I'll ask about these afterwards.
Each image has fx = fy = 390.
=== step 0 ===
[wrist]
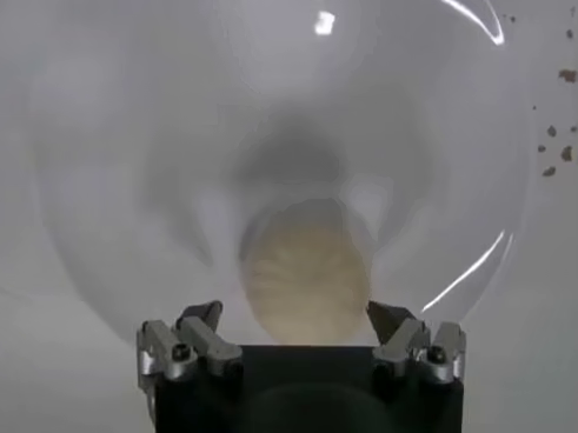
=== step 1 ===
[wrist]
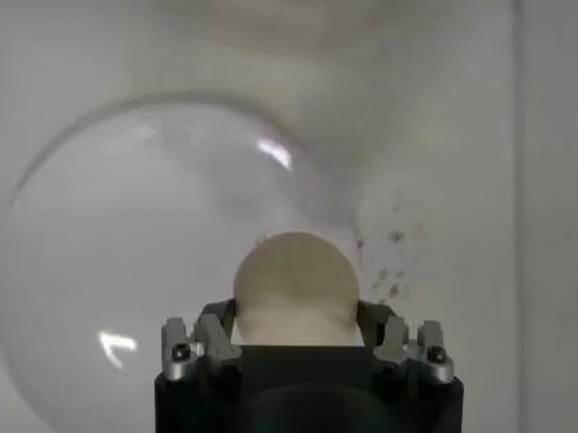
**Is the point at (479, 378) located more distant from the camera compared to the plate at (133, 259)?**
Yes.

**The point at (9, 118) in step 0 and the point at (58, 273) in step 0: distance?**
0.102 m.

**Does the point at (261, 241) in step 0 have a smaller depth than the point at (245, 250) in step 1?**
Yes.

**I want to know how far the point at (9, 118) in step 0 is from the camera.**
0.233 m.

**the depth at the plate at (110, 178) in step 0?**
0.242 m.

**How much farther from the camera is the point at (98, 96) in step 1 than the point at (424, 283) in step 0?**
0.104 m.

